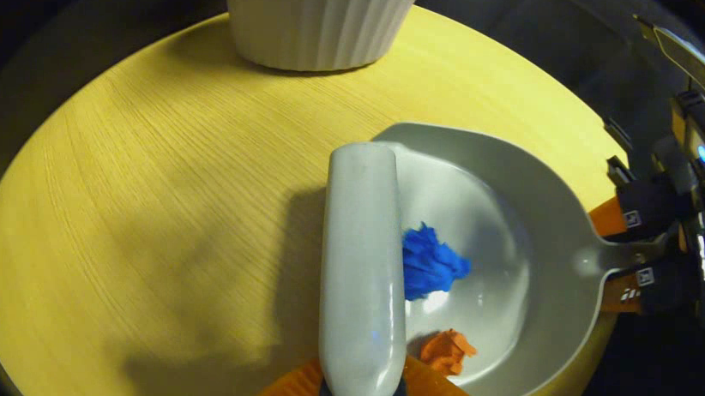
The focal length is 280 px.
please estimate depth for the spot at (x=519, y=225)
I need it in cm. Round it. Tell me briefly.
The distance from the camera to the spot at (x=519, y=225) is 20 cm.

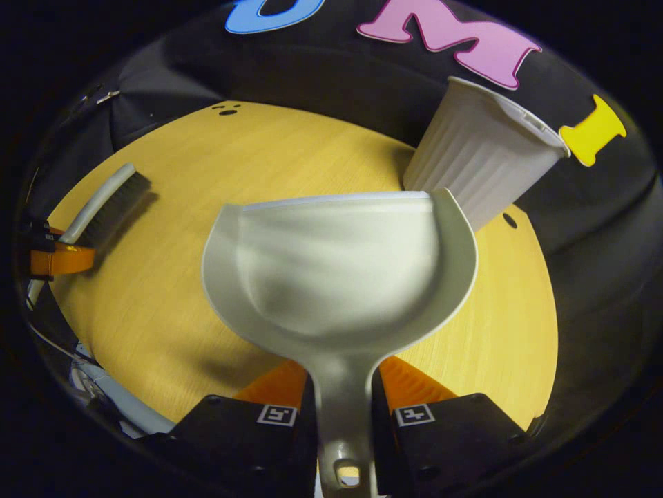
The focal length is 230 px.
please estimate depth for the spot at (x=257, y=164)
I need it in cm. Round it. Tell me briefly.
The distance from the camera to the spot at (x=257, y=164) is 36 cm.

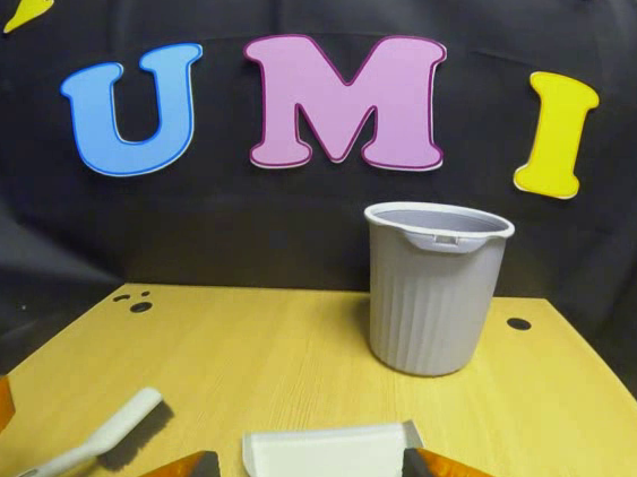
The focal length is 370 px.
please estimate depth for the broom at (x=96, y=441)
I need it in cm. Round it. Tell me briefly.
The distance from the camera to the broom at (x=96, y=441) is 30 cm.

